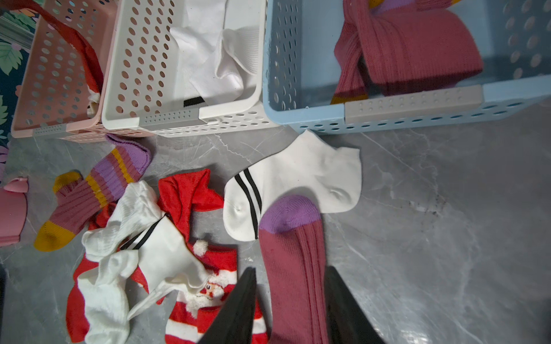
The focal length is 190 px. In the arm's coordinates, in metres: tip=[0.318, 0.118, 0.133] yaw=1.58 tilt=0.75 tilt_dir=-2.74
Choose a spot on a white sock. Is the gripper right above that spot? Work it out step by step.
White sock: at (312, 170)
Spot straight below the gripper: (322, 243)
Error right in the image ≈ -0.008 m
Error up in the image ≈ 0.074 m
Image right, in the arm's axes = (cos(yaw), sin(yaw)) = (cos(1.58), sin(1.58)) = (-0.009, 1.000)
Image up, in the arm's axes = (-sin(yaw), cos(yaw)) = (-1.000, -0.009)
Move = error right × image right + error up × image up = -0.008 × (-0.009, 1.000) + 0.074 × (-1.000, -0.009) = (-0.074, -0.009) m
Target = tip + move = (0.318, 0.118) + (-0.074, -0.009) = (0.244, 0.109) m
Distance to move = √((-0.074)² + (-0.009)²) = 0.075 m
Lined up (within 0.02 m)? 0.075 ≥ 0.02, so no
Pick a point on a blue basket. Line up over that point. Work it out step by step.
Blue basket: at (509, 26)
Spot straight below the gripper: (322, 243)
Error right in the image ≈ 0.175 m
Error up in the image ≈ 0.183 m
Image right, in the arm's axes = (cos(yaw), sin(yaw)) = (cos(1.58), sin(1.58)) = (-0.009, 1.000)
Image up, in the arm's axes = (-sin(yaw), cos(yaw)) = (-1.000, -0.009)
Move = error right × image right + error up × image up = 0.175 × (-0.009, 1.000) + 0.183 × (-1.000, -0.009) = (-0.185, 0.173) m
Target = tip + move = (0.318, 0.118) + (-0.185, 0.173) = (0.133, 0.291) m
Distance to move = √((-0.185)² + 0.173²) = 0.253 m
Already lined up (within 0.02 m)? 0.253 ≥ 0.02, so no
